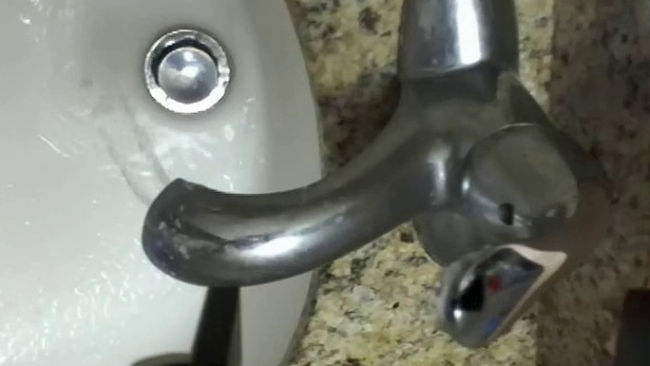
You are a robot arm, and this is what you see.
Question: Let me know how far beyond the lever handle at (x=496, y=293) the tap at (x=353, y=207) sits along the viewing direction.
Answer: My estimate is 7.5 cm.

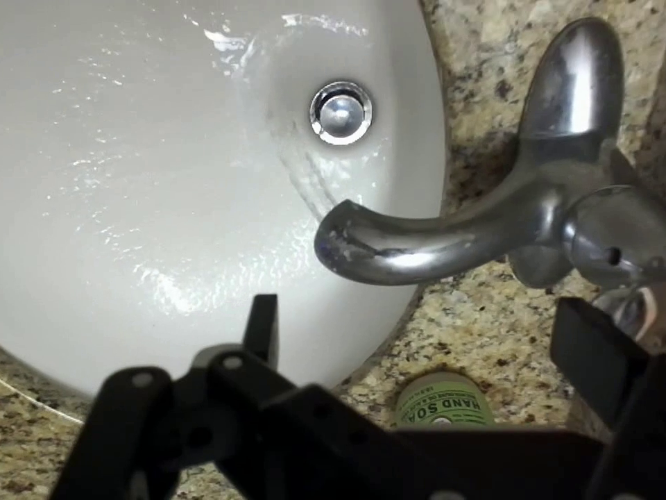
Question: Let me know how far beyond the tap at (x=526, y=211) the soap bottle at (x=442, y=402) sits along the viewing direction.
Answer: My estimate is 10.4 cm.

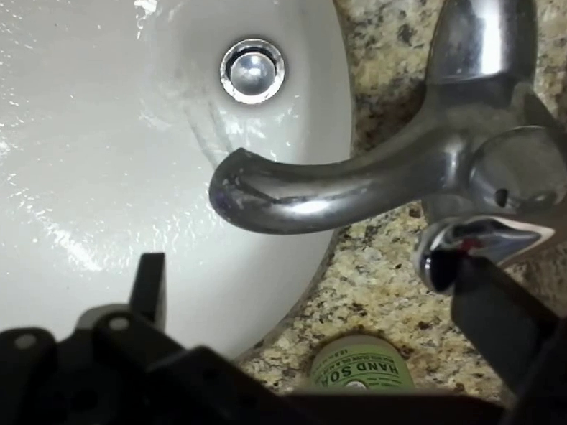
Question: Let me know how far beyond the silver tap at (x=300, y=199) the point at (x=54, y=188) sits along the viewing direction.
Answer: My estimate is 19.2 cm.

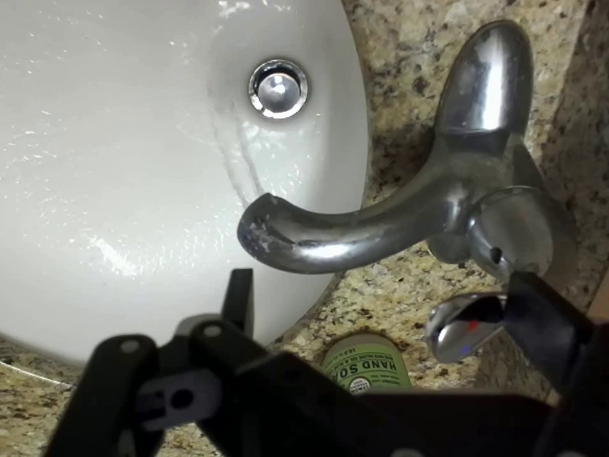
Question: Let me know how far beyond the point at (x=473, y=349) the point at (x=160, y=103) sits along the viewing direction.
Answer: My estimate is 23.4 cm.

